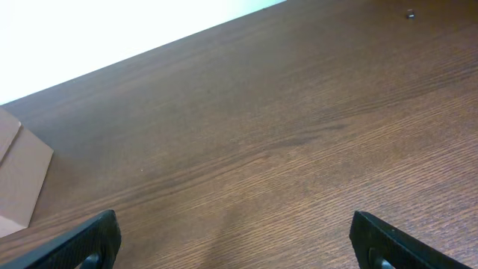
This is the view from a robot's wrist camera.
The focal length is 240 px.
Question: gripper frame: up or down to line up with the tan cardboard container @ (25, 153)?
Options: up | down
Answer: down

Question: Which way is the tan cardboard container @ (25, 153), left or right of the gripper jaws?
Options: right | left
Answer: left

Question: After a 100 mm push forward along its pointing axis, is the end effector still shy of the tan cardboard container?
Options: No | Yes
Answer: Yes

